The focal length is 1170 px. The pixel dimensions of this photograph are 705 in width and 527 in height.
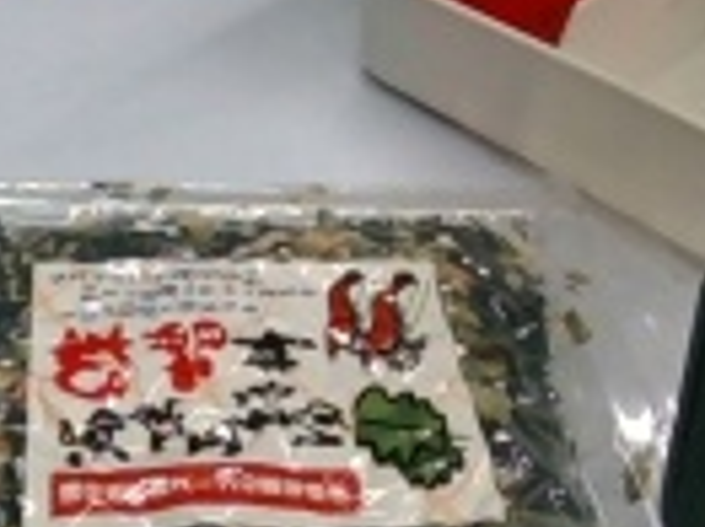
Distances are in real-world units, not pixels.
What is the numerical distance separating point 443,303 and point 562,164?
0.083 m

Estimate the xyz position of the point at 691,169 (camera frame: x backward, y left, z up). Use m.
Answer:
(-0.372, -0.098, 0.026)

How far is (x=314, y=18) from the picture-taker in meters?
0.482

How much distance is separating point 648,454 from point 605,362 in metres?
0.031

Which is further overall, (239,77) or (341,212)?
(239,77)

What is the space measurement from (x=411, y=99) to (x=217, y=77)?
0.072 metres

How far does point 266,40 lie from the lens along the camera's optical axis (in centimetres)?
46.8

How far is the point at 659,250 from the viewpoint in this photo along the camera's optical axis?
395mm

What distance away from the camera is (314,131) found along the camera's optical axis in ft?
1.407

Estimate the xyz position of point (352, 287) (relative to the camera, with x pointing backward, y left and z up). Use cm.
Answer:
(-34.9, 0.1, -0.8)

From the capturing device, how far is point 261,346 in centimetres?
32.4

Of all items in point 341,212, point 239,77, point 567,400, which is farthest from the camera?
point 239,77

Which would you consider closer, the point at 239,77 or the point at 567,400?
the point at 567,400

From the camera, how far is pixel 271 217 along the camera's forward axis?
37.2 centimetres

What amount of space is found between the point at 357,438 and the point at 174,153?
5.85 inches

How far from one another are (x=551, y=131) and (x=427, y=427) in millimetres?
133

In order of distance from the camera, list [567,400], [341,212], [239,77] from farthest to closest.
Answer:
[239,77]
[341,212]
[567,400]

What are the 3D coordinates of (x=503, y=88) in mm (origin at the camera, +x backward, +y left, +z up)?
(-406, -47, 56)

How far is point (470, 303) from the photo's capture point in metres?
0.352

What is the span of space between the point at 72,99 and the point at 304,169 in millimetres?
91

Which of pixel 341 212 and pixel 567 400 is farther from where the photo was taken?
pixel 341 212

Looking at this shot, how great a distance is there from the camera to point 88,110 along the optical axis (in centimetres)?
42.2

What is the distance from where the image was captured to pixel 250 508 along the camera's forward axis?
28.2 centimetres
